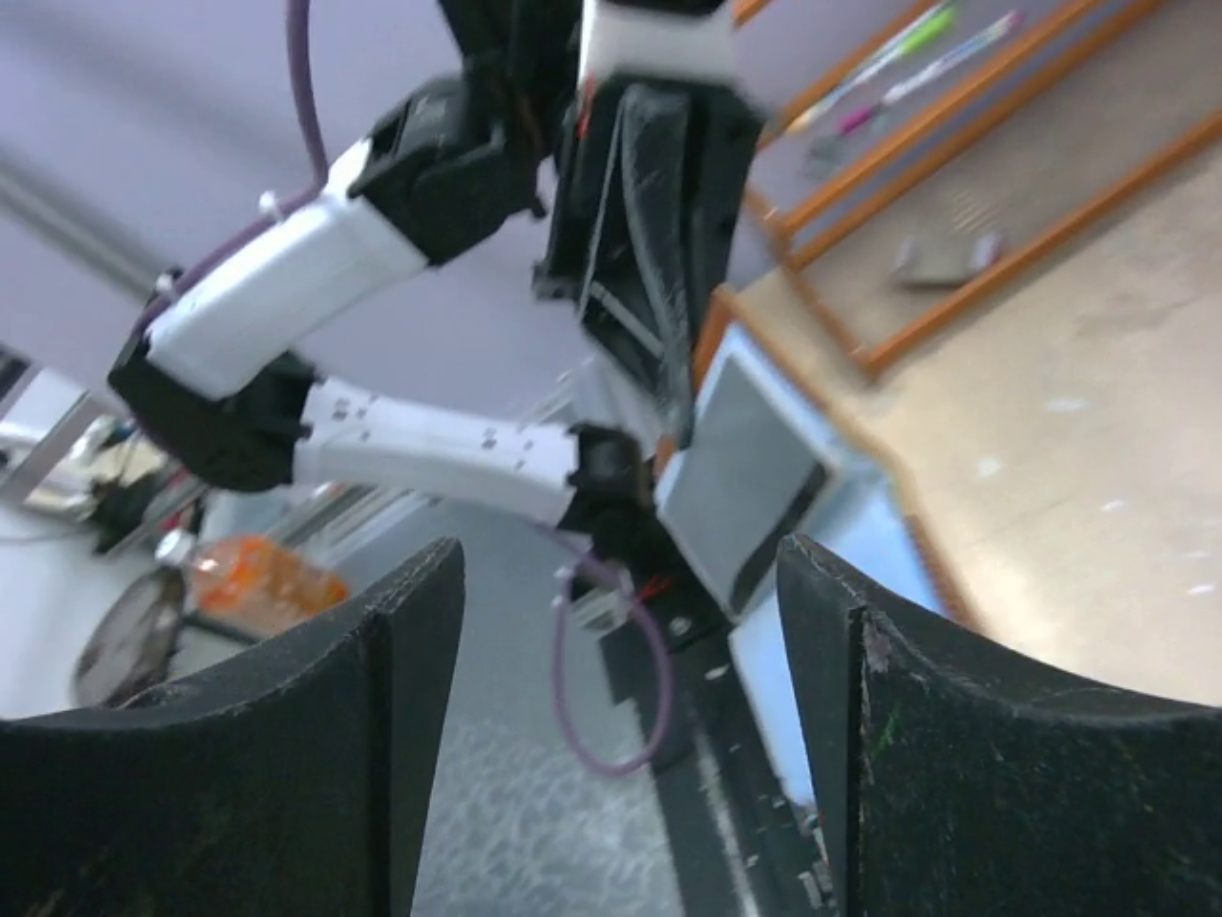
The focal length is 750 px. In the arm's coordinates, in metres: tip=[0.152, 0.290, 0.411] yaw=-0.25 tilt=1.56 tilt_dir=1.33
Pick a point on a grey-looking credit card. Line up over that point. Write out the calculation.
Grey-looking credit card: at (749, 478)
Going straight down, the gripper lands at: (1039, 869)
Error right in the image ≈ -0.005 m
Error up in the image ≈ 0.071 m
Image right, in the arm's axes = (cos(yaw), sin(yaw)) = (cos(-0.25), sin(-0.25)) = (0.969, -0.247)
Image up, in the arm's axes = (-sin(yaw), cos(yaw)) = (0.247, 0.969)
Move = error right × image right + error up × image up = -0.005 × (0.969, -0.247) + 0.071 × (0.247, 0.969) = (0.013, 0.070) m
Target = tip + move = (0.152, 0.290) + (0.013, 0.070) = (0.165, 0.360) m
Length of the move = √(0.013² + 0.070²) = 0.071 m
Already lined up (within 0.02 m)? 0.071 ≥ 0.02, so no
